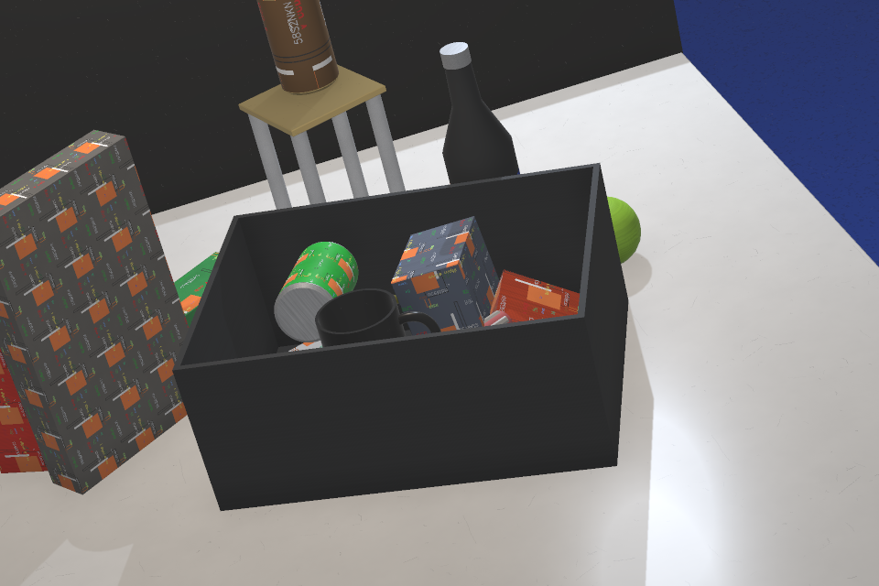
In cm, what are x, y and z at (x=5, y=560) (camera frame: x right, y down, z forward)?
(-43.4, 26.8, 208.4)

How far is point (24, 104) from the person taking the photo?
8.587 ft

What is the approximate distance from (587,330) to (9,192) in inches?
23.25

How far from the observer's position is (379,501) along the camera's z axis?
2.028m

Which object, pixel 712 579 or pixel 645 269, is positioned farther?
pixel 645 269

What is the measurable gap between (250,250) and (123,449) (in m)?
0.255

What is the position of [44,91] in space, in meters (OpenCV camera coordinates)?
(-0.496, -0.253, 2.615)

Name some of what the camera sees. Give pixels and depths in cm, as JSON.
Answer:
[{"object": "can", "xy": [314, 288], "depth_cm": 209.1}]

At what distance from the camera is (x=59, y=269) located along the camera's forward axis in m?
2.076

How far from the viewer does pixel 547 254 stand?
7.272 ft

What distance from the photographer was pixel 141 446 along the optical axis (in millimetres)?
2202

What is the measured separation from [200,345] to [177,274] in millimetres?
480

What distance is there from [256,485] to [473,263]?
309mm

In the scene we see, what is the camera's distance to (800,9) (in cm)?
482.6

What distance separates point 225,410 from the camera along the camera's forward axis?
2008 millimetres

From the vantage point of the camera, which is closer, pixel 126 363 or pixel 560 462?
pixel 560 462

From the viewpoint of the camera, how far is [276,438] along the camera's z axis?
201.8 cm

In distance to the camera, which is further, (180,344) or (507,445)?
(180,344)
